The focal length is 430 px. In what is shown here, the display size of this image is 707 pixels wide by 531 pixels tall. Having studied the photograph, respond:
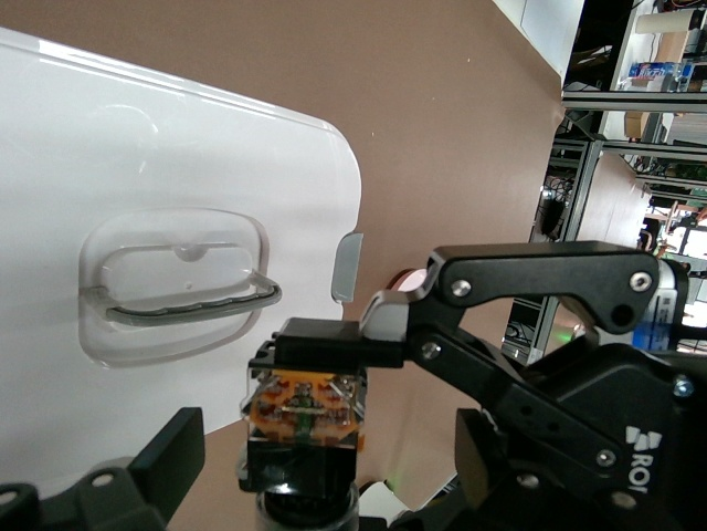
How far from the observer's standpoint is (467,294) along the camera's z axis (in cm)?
14.7

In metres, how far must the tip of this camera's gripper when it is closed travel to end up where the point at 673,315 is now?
0.143

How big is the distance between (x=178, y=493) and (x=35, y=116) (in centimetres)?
16.9

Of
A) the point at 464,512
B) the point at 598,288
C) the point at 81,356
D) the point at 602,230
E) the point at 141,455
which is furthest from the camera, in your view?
the point at 602,230

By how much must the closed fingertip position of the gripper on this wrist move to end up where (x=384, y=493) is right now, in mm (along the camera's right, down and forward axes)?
(67, 393, 704)

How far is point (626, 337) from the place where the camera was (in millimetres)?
152

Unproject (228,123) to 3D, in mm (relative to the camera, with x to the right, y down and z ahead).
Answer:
(-78, -89, 258)

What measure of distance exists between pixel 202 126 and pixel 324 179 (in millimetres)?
109

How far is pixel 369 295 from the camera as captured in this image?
0.696m

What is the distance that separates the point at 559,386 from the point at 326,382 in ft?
0.268

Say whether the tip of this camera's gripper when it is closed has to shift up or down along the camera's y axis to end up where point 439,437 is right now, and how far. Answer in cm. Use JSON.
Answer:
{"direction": "down", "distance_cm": 37.9}

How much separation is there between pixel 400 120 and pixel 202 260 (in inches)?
17.97

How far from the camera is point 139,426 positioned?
26.6 cm

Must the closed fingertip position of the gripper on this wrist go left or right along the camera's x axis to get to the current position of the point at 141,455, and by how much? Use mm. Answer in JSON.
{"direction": "left", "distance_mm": 49}

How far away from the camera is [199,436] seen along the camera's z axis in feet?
0.484

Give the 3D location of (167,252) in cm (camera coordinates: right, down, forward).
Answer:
(-11.1, -1.0, 25.0)

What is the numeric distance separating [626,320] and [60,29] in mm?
395

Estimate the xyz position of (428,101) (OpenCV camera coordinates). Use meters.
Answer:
(0.113, -0.270, 0.681)

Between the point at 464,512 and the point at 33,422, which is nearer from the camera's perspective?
the point at 464,512

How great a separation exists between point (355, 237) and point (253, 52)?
21.9cm

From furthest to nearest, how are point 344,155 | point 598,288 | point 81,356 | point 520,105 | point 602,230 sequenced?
point 602,230
point 520,105
point 344,155
point 81,356
point 598,288

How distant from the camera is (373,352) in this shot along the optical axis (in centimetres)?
14.5

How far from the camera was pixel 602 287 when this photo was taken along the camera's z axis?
145mm

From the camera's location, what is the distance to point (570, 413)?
14.4cm

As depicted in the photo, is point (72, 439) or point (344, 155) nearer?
point (72, 439)

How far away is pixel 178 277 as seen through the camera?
10.23 inches

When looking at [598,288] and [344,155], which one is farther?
[344,155]
